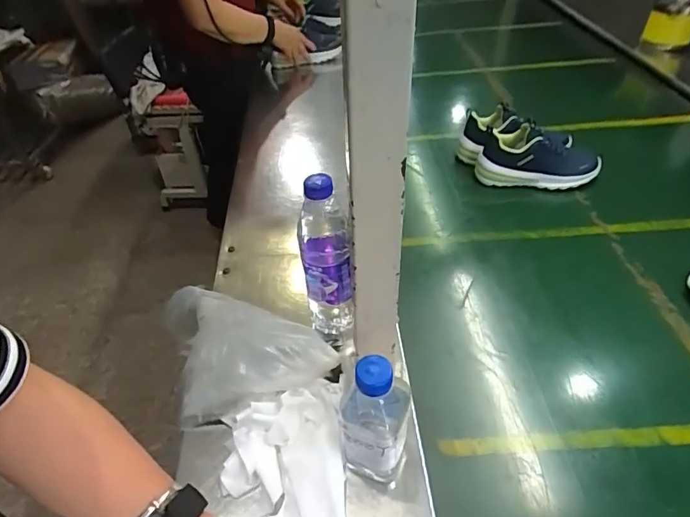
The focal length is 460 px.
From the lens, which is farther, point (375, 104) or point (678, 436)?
point (678, 436)

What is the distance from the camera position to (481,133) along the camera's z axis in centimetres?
86.6

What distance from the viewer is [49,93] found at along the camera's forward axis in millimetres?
2221

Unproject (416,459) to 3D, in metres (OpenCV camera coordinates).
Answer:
(0.074, 0.211, 0.490)

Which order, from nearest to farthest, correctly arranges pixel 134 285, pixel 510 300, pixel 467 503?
pixel 467 503, pixel 510 300, pixel 134 285

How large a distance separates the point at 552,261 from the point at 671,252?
0.568 feet

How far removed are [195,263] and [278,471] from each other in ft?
4.198

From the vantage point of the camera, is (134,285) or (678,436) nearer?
(678,436)

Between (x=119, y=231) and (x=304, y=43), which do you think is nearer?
(x=304, y=43)

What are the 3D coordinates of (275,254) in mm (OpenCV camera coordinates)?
(-133, -8, 872)

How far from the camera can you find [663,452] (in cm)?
51.0

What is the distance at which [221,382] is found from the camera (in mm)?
537

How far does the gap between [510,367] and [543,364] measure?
0.061m

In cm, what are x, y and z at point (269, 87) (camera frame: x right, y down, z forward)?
(-20.3, -45.3, 121.5)

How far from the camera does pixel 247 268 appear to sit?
894mm

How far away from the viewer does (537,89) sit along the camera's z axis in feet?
4.421

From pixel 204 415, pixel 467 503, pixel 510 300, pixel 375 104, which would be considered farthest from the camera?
pixel 510 300

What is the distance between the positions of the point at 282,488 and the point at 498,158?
2.135 feet

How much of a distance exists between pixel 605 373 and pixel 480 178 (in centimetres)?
39.0

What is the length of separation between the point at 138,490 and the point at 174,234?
1628 millimetres

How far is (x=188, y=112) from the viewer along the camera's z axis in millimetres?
1550

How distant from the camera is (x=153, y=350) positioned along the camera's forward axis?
55.81 inches

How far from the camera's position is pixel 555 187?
0.829 metres
